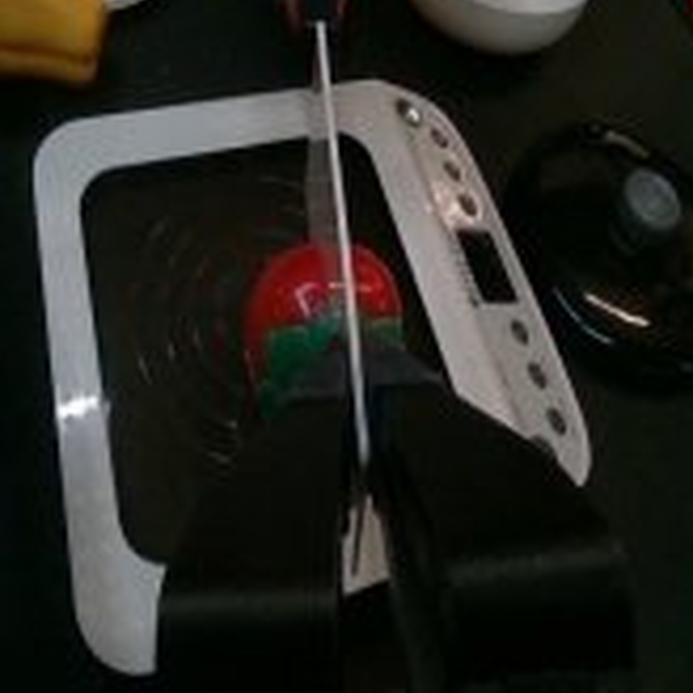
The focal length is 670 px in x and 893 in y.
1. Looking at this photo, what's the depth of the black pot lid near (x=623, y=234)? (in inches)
11.2 in
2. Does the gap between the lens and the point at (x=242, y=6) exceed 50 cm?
Nope
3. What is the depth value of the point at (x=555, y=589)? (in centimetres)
7.4 cm
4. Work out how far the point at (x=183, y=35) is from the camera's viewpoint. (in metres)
0.293 m
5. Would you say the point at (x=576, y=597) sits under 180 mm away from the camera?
Yep
